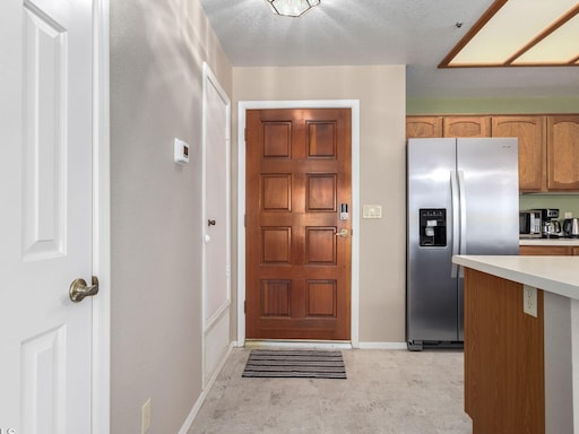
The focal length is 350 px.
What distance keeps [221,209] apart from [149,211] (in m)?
1.24

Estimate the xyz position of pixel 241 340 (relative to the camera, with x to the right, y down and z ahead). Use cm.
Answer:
(-42, 110, 310)

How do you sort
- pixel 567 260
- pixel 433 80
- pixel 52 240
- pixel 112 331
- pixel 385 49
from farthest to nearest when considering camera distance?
pixel 433 80, pixel 385 49, pixel 567 260, pixel 112 331, pixel 52 240

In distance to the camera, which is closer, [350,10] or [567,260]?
[567,260]

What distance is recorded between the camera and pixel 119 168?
1233mm

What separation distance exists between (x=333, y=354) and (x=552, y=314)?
6.82 feet

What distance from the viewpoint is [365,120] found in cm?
306

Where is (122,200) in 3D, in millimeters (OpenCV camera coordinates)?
(-597, -59, 1260)

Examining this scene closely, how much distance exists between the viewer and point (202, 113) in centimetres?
219

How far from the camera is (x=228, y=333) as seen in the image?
2949 millimetres

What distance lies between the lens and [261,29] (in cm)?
247

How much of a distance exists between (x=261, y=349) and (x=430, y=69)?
2924 millimetres

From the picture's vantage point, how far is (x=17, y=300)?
0.80 meters

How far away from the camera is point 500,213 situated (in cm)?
287

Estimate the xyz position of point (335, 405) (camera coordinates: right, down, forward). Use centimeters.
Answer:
(28, 115, 212)

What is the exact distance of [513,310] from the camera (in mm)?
1295

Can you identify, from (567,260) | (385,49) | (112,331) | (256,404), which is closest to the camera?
(112,331)

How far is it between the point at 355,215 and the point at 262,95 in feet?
4.46

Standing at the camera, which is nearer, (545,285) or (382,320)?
(545,285)

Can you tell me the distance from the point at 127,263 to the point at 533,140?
395cm

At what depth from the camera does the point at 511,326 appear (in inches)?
51.4

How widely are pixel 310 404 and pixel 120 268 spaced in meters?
1.50

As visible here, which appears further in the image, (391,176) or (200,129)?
(391,176)
